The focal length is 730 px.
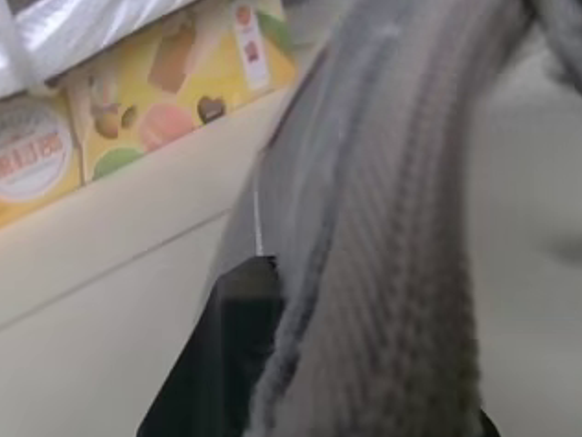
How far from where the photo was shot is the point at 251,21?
0.360m

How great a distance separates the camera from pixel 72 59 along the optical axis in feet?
0.937

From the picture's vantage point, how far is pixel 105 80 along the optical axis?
322 mm

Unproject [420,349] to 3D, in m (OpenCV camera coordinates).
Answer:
(0.011, 0.012, 0.065)

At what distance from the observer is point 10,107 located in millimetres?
302

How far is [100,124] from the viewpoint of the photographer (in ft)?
1.076

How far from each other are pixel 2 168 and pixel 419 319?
0.916 ft

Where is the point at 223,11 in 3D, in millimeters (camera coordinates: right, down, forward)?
(-33, -99, 349)

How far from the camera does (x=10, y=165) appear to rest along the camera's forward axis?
30.9 centimetres

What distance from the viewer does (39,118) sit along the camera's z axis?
1.020 feet

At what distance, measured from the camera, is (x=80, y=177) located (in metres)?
0.330

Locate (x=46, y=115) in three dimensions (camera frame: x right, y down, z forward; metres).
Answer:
(-0.107, -0.046, 0.312)

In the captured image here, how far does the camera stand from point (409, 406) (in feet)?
0.209
